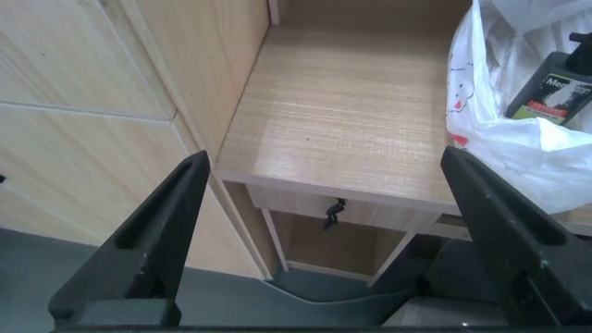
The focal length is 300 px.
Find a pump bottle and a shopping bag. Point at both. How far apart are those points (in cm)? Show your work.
Pump bottle: at (555, 88), depth ≈ 33.5 cm
Shopping bag: at (518, 147), depth ≈ 25.7 cm
Gap in the image plane ≈ 12.3 cm
Depth gap = 33.5 - 25.7 = 7.8 cm
Straight-line distance = √(gap in the image plane² + depth gap²) = √(12.3² + 7.8²) = 14.6 cm
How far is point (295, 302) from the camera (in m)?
0.906
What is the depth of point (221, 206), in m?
0.453
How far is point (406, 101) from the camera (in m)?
0.425
